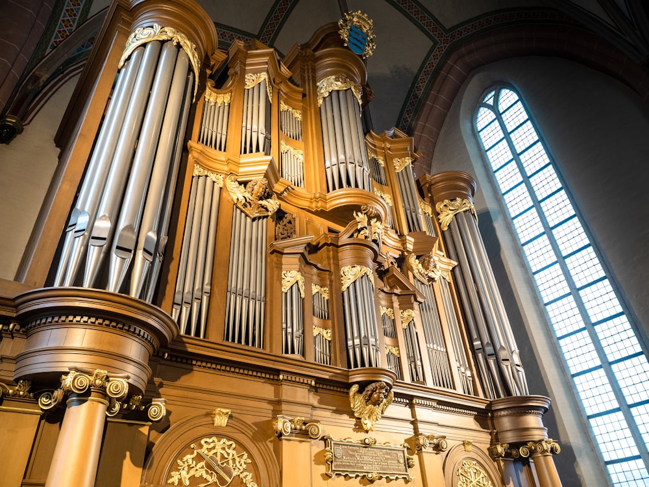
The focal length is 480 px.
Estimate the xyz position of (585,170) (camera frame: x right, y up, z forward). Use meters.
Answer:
(5.97, 1.67, 10.98)

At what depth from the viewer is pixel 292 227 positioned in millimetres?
7078

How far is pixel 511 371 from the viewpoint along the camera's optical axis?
7711 millimetres

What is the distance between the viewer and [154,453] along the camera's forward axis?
4219mm

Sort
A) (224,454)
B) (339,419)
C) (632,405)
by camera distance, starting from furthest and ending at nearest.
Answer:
1. (632,405)
2. (339,419)
3. (224,454)

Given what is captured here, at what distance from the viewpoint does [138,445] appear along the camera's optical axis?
4.07 metres

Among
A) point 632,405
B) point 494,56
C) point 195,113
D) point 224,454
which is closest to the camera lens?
point 224,454

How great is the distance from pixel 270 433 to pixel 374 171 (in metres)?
5.90

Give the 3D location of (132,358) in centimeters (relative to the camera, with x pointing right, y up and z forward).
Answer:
(-153, -92, 382)

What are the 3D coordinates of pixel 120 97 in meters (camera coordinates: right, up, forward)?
(-2.35, 1.68, 5.52)

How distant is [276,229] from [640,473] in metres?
7.80

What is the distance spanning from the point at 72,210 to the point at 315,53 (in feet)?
20.4

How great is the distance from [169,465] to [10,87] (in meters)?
6.75

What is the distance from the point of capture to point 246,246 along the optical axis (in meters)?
6.00

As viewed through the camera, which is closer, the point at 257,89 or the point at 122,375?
the point at 122,375

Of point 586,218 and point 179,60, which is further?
point 586,218

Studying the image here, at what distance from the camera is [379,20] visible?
44.8 feet

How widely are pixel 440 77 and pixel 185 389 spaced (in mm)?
12166

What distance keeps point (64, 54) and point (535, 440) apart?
10.8 meters

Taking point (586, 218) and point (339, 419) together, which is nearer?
point (339, 419)

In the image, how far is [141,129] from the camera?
5277mm

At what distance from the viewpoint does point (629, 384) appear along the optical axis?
921 centimetres

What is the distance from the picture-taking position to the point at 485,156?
13578mm
